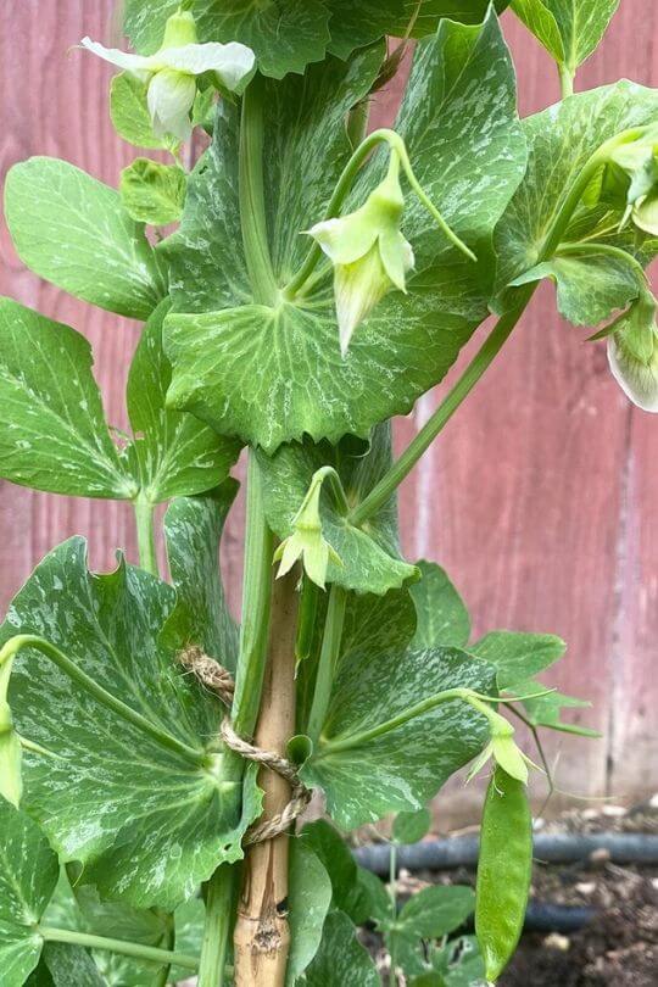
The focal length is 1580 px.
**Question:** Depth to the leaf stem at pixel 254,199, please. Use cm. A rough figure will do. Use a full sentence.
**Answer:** As far as I can tell, the leaf stem at pixel 254,199 is 47 cm from the camera.

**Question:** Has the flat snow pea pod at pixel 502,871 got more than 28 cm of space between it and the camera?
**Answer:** Yes

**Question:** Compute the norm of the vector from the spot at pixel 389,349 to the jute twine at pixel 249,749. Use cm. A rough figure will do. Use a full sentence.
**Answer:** Measured point to point, the spot at pixel 389,349 and the jute twine at pixel 249,749 are 13 cm apart.

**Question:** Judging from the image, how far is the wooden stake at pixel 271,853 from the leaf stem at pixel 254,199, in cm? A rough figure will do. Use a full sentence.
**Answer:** The distance separating the wooden stake at pixel 271,853 and the leaf stem at pixel 254,199 is roughly 21 cm.

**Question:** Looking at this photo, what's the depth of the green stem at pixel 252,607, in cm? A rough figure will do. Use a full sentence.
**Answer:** The distance between the camera and the green stem at pixel 252,607 comes out to 49 cm.

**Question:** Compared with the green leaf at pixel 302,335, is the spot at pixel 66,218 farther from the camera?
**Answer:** Yes

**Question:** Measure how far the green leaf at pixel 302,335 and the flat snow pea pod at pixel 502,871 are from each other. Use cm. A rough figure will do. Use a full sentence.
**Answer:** The 3D distance between the green leaf at pixel 302,335 and the flat snow pea pod at pixel 502,871 comes to 17 cm.

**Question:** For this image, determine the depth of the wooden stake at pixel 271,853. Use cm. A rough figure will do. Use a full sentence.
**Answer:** The wooden stake at pixel 271,853 sits 51 cm from the camera.

